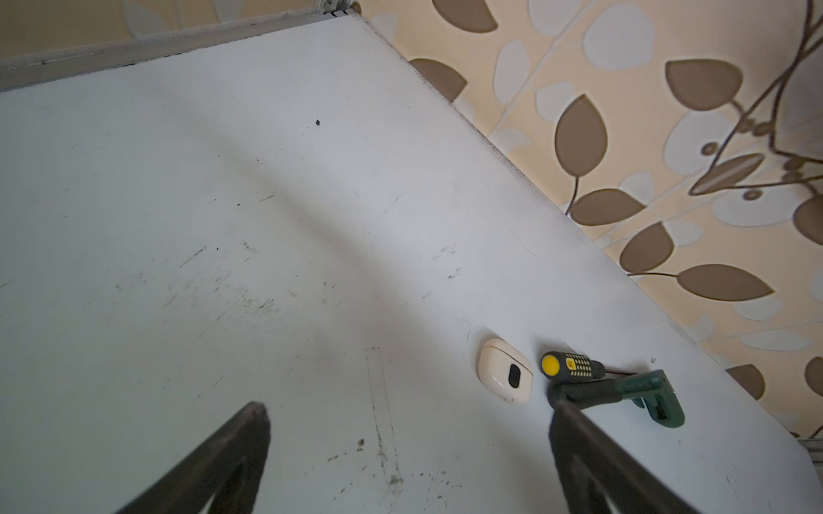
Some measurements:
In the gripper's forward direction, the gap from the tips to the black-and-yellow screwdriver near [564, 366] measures 0.14 metres.
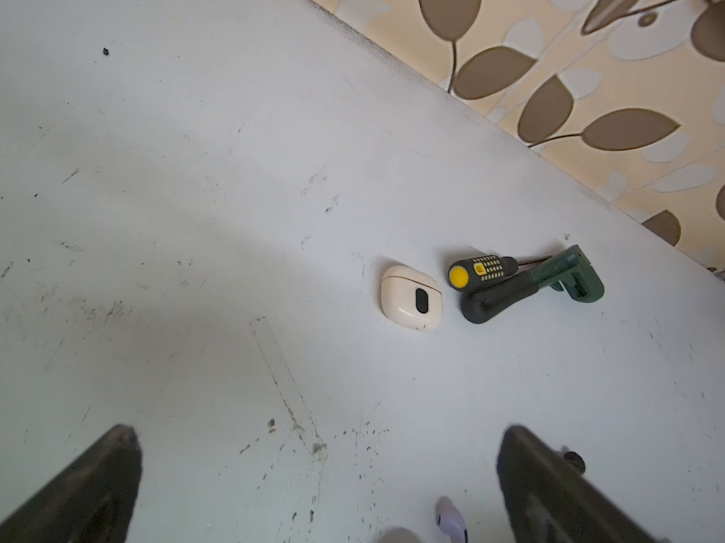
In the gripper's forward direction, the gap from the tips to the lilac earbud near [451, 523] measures 0.07 metres.
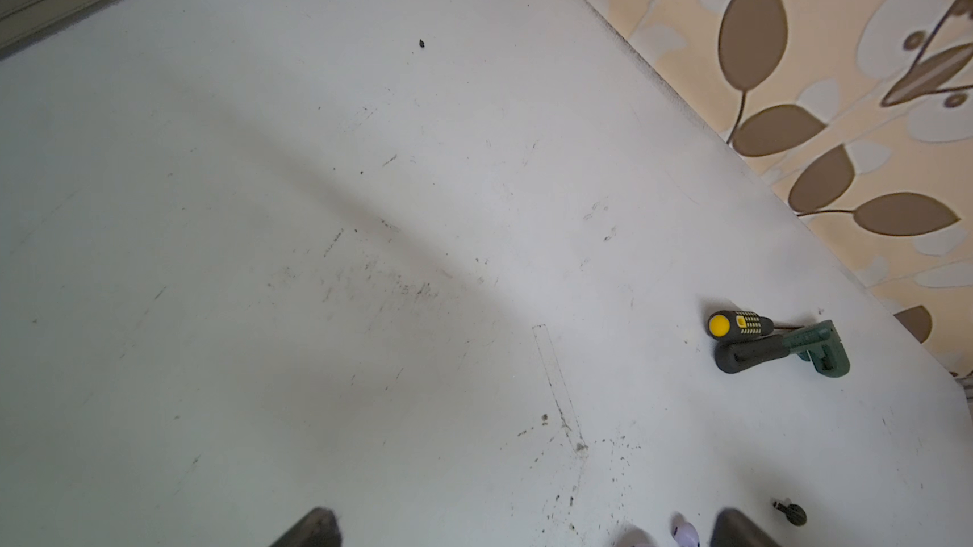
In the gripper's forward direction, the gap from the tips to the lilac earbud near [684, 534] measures 0.11 metres.
